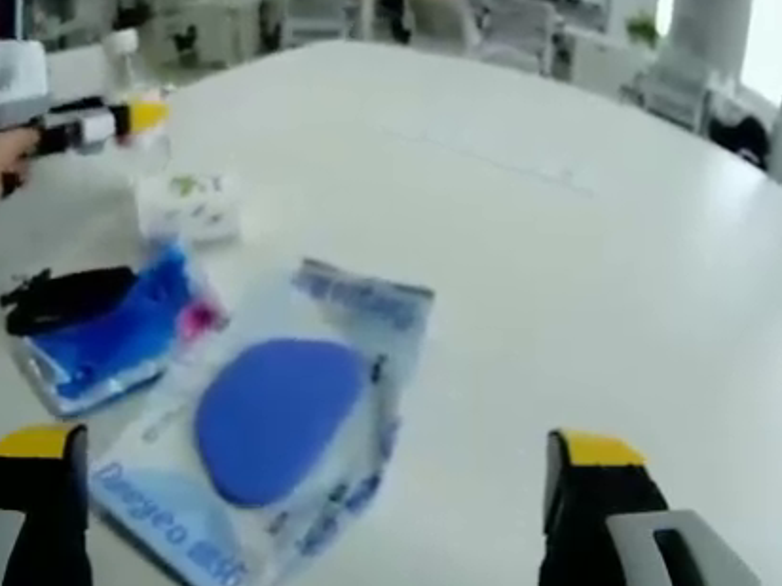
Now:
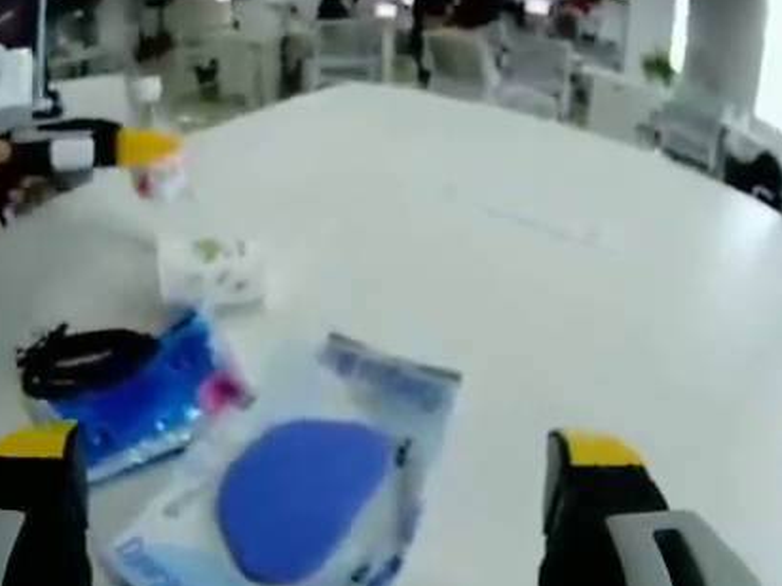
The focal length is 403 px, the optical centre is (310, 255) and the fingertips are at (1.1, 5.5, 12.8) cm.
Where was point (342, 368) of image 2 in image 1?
[316, 291]
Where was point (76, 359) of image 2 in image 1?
[59, 300]
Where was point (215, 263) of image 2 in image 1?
[191, 197]
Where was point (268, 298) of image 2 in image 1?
[245, 233]
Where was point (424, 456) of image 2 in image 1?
[399, 372]
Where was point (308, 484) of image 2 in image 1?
[283, 402]
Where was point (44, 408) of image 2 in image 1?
[27, 347]
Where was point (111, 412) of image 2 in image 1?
[91, 347]
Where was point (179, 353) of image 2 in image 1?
[156, 284]
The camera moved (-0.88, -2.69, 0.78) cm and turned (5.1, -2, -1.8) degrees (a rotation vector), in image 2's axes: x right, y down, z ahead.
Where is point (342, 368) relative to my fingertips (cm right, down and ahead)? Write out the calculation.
Match in image 1: (316, 291)
Lens distortion: too large to triangulate
Estimated depth ≈ 26.2 cm
Right of the camera ≈ 2.1 cm
Down from the camera ≈ 7.6 cm
From the fingertips = (right, down, depth) − fingertips = (2.1, 7.6, 26.2) − (1.1, 5.5, 12.8) = (1.0, 2.1, 13.4) cm
Between the fingers? no
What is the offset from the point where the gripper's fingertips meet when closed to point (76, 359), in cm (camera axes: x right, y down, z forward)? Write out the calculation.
Match in image 1: (59, 300)
Lens distortion: too large to triangulate
Estimated depth ≈ 27.3 cm
Right of the camera ≈ -18.6 cm
Down from the camera ≈ 8.3 cm
From the fingertips = (right, down, depth) − fingertips = (-18.6, 8.3, 27.3) − (1.1, 5.5, 12.8) = (-19.7, 2.8, 14.5) cm
Between the fingers? no
